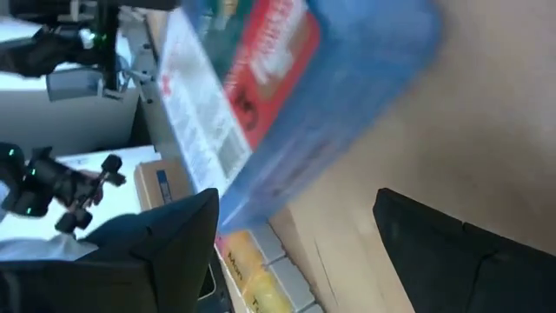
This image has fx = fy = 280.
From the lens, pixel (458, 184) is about 3.8in away.
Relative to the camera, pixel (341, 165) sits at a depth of 5.4in.
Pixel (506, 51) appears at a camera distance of 3.2in.
